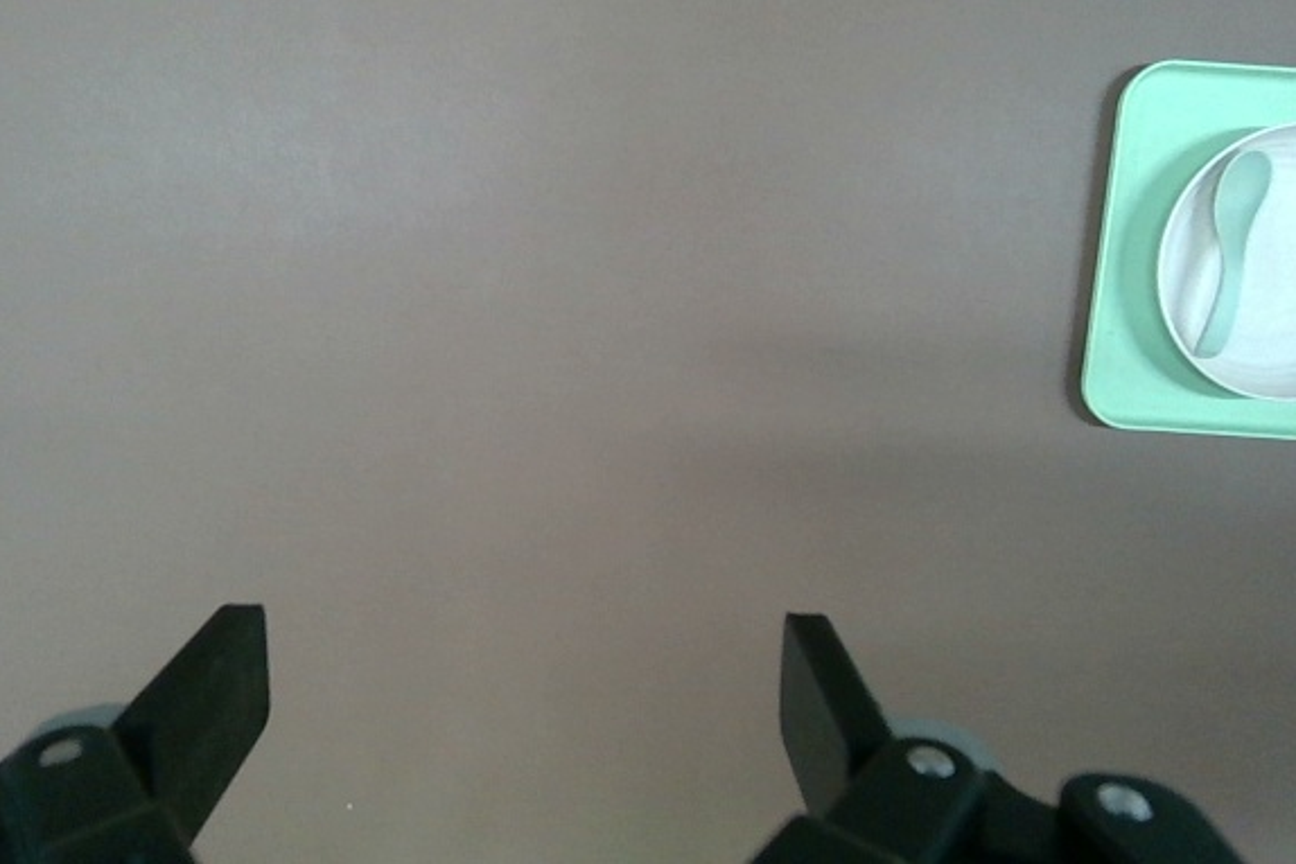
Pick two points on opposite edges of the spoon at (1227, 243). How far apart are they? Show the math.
True size ≈ 14.6 cm
Edge pixels: (1199, 355), (1251, 151)
Size in pixels = √((1251 − 1199)² + (355 − 151)²) = 211 px
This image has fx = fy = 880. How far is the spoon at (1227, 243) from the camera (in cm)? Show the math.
Distance from the camera = focal length × true size ÷ size in pixels = 880 × 14.6 ÷ 211 = 60.9 cm
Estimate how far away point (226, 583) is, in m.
0.661
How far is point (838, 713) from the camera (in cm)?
11.8
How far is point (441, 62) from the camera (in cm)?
62.2
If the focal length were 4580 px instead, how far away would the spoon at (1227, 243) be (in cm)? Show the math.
Distance from the camera = focal length × true size ÷ size in pixels = 4580 × 14.6 ÷ 211 = 316.9 cm
